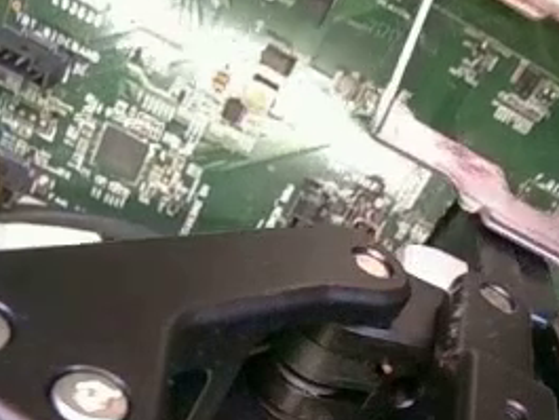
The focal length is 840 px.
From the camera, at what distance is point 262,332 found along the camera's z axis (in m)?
0.100

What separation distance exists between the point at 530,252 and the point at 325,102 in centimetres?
6.8

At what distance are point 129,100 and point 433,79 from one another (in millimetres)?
70

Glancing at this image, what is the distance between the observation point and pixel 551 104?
18.6 cm

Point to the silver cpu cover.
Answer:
(488, 191)

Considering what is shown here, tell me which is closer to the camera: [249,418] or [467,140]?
[249,418]

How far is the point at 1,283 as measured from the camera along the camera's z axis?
0.267ft

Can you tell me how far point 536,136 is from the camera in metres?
0.190

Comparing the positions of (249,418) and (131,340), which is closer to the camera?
(131,340)

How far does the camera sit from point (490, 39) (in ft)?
0.599

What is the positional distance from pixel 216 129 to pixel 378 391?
0.344ft

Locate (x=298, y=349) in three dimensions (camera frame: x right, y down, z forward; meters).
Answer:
(0.003, 0.018, 0.110)

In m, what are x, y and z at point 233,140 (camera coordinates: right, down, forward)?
(-0.010, -0.016, 0.205)

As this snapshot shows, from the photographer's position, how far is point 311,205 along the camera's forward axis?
208 millimetres

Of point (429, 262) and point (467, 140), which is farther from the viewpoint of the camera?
point (467, 140)

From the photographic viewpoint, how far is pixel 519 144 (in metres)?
0.191

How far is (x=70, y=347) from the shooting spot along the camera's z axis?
0.253ft
